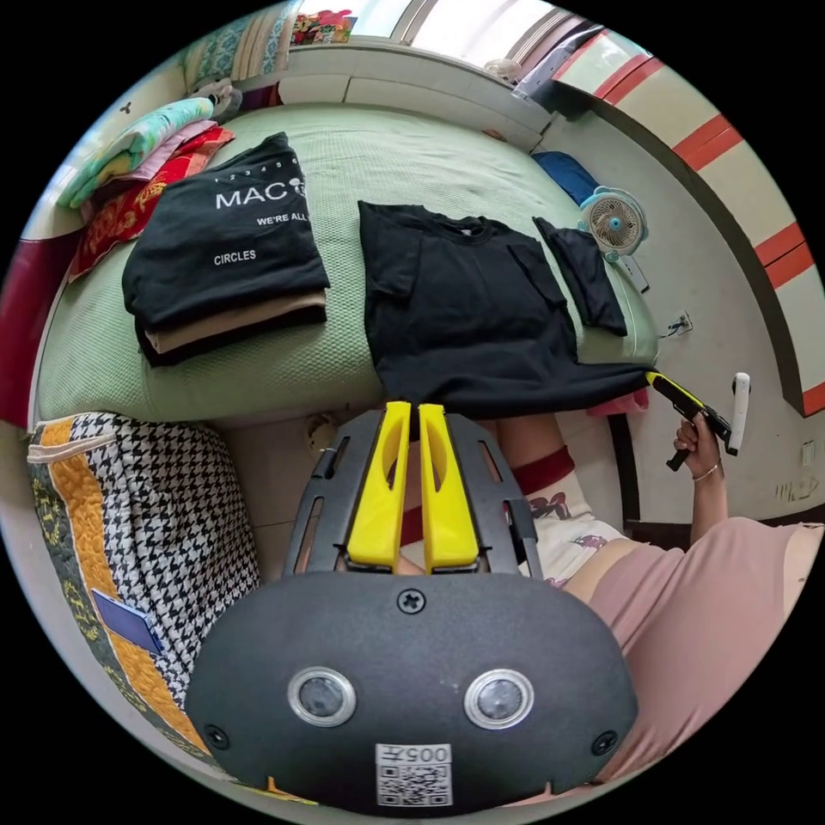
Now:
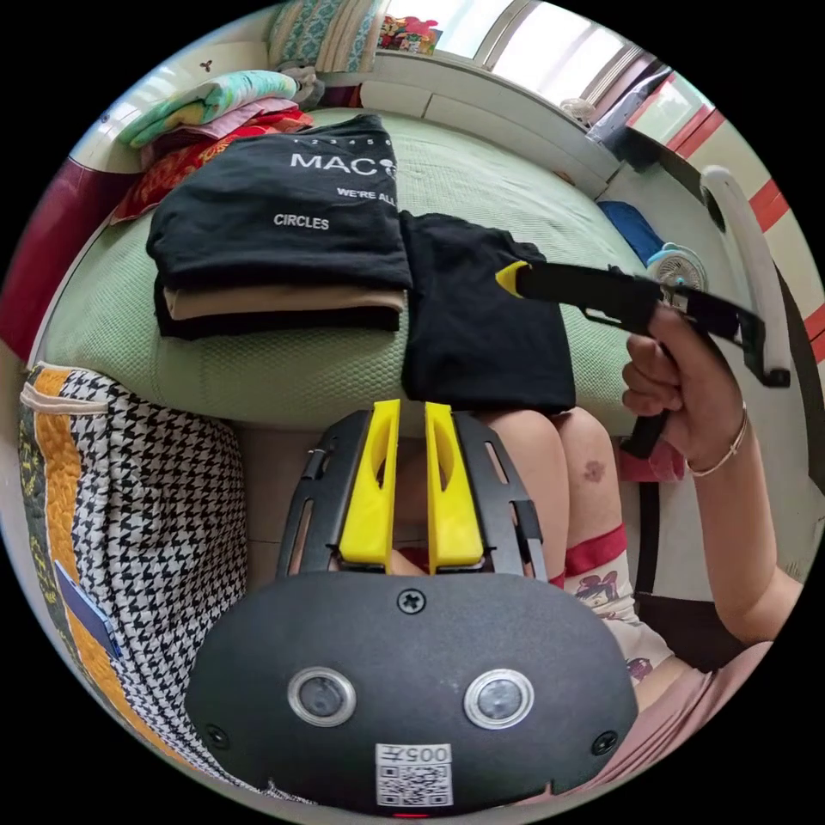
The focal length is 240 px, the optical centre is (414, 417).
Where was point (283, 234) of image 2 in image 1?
[223, 271]
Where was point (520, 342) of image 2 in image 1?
[431, 307]
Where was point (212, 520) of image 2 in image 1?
[217, 511]
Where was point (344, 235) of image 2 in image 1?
[269, 258]
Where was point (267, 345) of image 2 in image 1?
[231, 354]
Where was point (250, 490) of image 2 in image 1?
[243, 482]
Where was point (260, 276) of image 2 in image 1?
[215, 308]
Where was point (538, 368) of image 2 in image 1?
[451, 325]
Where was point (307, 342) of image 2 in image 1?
[260, 345]
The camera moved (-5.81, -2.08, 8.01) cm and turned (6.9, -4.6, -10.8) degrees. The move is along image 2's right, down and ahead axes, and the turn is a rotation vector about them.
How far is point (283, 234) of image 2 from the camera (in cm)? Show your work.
Same point in image 1: (223, 271)
Lens distortion: too large to triangulate
Depth ~ 16.6 cm
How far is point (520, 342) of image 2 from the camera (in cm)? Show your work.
Same point in image 1: (431, 307)
Lens distortion: too large to triangulate
Depth ~ 30.4 cm
